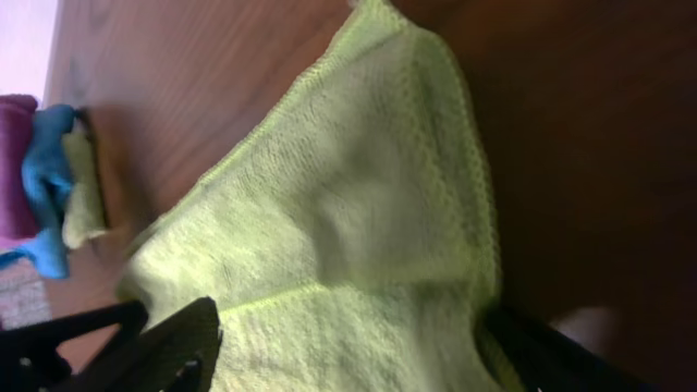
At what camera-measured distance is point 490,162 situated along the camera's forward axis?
0.091m

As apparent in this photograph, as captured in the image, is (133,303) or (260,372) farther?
(133,303)

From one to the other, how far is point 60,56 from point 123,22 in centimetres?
23.6

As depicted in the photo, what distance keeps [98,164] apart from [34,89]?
30.6 centimetres

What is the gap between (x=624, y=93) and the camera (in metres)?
0.071

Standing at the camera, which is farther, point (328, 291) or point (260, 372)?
point (260, 372)

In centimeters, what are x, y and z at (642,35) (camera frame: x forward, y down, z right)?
(6.9, -3.1, 5.8)

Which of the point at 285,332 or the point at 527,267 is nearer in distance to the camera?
the point at 527,267

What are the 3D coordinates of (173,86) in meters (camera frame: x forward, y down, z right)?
(0.211, -0.065, -0.103)

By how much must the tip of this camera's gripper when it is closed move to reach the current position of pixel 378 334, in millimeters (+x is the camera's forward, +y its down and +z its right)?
(13, 8, 10)

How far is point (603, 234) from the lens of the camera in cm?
7.6

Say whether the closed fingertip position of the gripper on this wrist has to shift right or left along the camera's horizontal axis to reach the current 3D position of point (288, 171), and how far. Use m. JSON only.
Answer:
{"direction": "left", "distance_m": 0.019}

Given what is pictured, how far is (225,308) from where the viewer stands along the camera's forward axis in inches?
6.91

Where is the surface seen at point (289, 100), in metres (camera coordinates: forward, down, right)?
(0.134, -0.036, -0.021)

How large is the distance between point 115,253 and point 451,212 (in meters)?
0.354

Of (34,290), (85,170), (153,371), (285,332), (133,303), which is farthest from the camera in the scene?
(34,290)

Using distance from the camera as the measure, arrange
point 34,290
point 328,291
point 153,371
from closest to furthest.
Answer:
point 153,371
point 328,291
point 34,290

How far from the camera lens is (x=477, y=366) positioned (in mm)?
86

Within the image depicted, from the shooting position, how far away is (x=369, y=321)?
0.109 m

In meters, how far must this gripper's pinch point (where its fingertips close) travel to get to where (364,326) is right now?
0.019

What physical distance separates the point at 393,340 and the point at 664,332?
62 millimetres

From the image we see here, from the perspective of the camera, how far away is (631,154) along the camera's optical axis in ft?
0.235

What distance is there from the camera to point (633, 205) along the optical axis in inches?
2.84

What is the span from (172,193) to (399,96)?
7.54 inches

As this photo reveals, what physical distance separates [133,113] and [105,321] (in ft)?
0.487

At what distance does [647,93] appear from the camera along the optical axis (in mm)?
69

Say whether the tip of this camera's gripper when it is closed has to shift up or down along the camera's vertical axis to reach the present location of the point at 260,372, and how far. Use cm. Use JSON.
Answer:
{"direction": "down", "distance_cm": 4.6}
